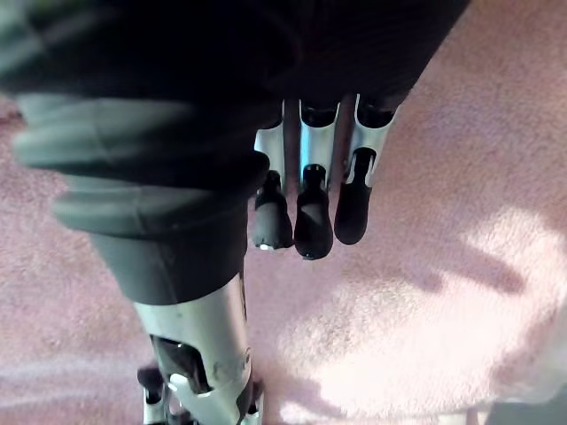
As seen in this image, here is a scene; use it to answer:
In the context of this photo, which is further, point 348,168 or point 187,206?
point 348,168

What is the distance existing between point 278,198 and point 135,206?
0.278ft

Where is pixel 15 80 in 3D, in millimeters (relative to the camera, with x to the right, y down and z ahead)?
(-43, -24, 43)

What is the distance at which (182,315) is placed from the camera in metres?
0.06

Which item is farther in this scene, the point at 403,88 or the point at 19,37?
the point at 403,88

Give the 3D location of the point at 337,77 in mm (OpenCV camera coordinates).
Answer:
(18, -42, 77)

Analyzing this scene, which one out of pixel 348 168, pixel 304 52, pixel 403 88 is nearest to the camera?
pixel 304 52

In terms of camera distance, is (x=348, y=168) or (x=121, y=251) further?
(x=348, y=168)

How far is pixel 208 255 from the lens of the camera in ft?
0.20

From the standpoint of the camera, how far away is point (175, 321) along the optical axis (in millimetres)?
64

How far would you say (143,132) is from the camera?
4.4 cm

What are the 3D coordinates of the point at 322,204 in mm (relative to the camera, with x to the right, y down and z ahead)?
(23, -9, 134)

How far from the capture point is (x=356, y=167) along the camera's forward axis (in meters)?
0.13

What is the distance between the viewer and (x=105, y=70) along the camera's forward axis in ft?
0.14

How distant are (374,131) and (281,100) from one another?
0.242ft

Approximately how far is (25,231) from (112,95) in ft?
0.41

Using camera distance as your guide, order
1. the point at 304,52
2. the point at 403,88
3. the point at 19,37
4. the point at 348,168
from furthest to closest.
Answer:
the point at 348,168 > the point at 403,88 > the point at 304,52 > the point at 19,37

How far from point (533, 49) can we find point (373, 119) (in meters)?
0.08

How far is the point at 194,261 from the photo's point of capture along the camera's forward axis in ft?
0.20

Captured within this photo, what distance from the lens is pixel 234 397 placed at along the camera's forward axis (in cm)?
8.4

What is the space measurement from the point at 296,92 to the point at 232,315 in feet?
0.21

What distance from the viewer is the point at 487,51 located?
0.371 feet

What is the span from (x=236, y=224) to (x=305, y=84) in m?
0.04
